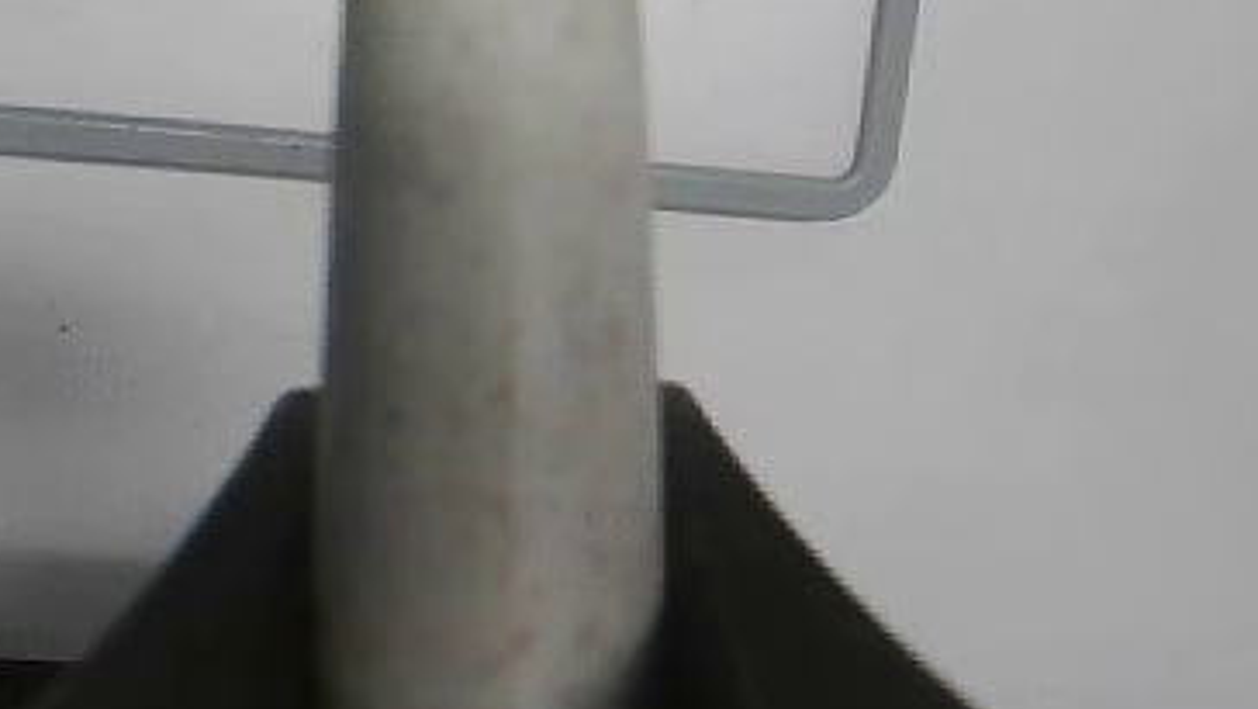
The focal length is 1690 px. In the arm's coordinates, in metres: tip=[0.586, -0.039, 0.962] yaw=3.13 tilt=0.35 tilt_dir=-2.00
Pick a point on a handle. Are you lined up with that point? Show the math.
Handle: pixel (482, 167)
Going straight down, the gripper lands at: (488, 527)
Error right in the image ≈ -0.004 m
Error up in the image ≈ 0.029 m
Image right, in the arm's axes = (cos(yaw), sin(yaw)) = (cos(3.13), sin(3.13)) = (-1.000, 0.012)
Image up, in the arm's axes = (-sin(yaw), cos(yaw)) = (-0.012, -1.000)
Move = error right · image right + error up · image up = -0.004 · (-1.000, 0.012) + 0.029 · (-0.012, -1.000) = (0.004, -0.029) m
Target = tip + move = (0.586, -0.039) + (0.004, -0.029) = (0.590, -0.068) m
Length of the move = √(0.004² + (-0.029)²) = 0.029 m
Lined up (within 0.02 m)? 0.029 ≥ 0.02, so no
